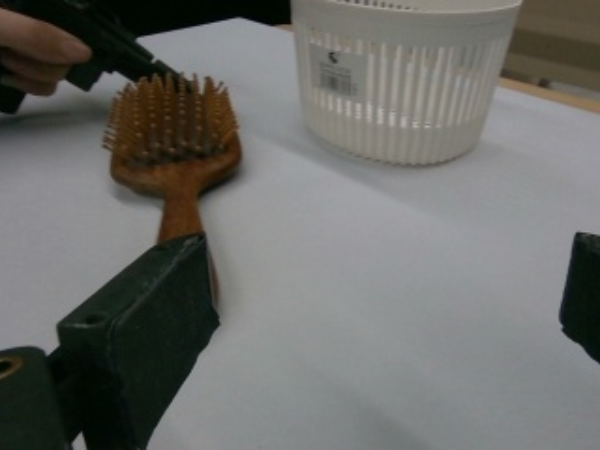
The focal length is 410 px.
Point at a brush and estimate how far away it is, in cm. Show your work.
Pixel: (173, 141)
Endpoints: (112, 170), (239, 138)
Size in pixels = √((239 - 112)² + (170 - 138)²) = 131 px
Actual size ≈ 8.1 cm
Distance from the camera = focal length · actual size / size in pixels = 410 · 8.1 / 131 = 25.4 cm
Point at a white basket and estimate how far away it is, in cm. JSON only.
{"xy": [402, 59], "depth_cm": 24.2}
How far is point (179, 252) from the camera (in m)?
0.081
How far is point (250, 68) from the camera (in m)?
0.451
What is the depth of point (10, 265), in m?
0.204
